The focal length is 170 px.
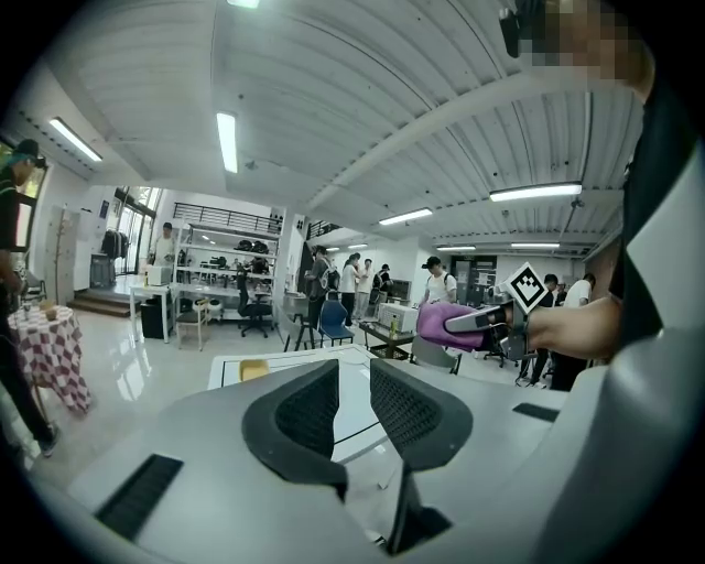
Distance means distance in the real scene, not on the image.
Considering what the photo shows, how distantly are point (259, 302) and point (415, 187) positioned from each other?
4134 millimetres

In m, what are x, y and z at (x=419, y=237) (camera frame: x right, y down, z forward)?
(2.382, -1.552, 5.755)

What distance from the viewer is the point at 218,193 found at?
3322mm

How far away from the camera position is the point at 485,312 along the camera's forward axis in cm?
22.8

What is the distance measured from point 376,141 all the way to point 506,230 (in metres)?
4.701

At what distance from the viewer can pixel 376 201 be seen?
4053 millimetres

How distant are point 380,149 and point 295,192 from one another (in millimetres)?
2709

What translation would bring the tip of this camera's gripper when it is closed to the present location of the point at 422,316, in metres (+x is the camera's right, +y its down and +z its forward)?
(0.121, 0.017, 0.186)

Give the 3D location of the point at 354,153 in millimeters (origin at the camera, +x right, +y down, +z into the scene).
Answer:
(1, -2070, 2343)

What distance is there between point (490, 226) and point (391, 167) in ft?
11.894

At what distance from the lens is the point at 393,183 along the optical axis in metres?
3.106

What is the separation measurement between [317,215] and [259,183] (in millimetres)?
1909

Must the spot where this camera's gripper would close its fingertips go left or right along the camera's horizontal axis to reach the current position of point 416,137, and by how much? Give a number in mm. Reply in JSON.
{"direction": "right", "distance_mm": 765}

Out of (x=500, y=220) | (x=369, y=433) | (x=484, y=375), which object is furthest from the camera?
(x=500, y=220)

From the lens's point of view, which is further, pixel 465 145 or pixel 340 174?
pixel 340 174

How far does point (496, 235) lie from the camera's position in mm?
4301

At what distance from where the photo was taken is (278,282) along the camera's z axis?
4.090 meters

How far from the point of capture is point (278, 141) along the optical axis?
81.06 inches

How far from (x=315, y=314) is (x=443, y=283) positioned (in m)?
2.308

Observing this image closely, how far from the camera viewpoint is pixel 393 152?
6.454 feet

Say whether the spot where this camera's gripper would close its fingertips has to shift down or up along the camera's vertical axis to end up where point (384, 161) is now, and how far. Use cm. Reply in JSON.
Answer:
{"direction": "up", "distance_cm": 205.8}

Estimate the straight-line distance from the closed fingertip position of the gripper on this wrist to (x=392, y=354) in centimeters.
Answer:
206.3

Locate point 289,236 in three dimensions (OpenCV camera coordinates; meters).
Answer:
(-1.771, -1.187, 4.288)

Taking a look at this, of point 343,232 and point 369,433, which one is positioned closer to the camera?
point 369,433

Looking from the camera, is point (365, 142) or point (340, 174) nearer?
point (365, 142)

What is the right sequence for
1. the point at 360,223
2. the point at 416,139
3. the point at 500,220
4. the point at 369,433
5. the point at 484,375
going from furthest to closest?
the point at 360,223, the point at 500,220, the point at 484,375, the point at 416,139, the point at 369,433

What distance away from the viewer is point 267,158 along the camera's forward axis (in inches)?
97.08
